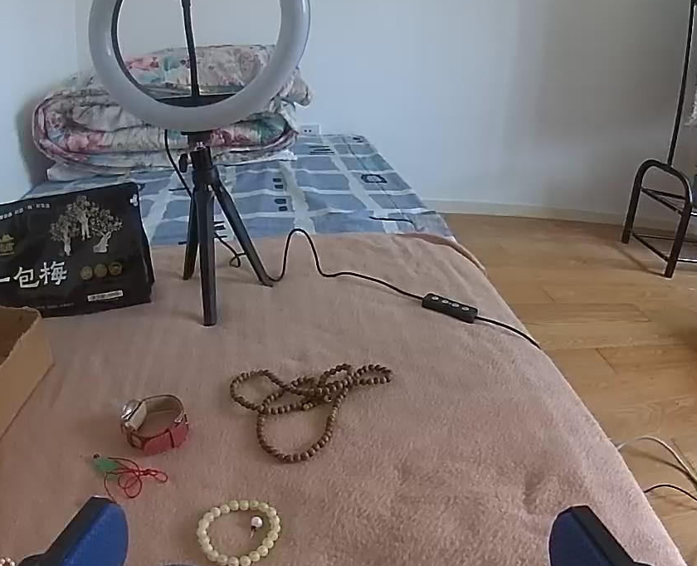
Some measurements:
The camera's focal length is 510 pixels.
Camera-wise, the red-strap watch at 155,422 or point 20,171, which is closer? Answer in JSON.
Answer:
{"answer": "red-strap watch at 155,422"}
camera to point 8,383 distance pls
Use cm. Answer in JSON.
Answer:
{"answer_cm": 39.0}
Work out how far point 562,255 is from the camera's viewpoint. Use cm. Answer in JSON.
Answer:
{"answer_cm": 171.5}
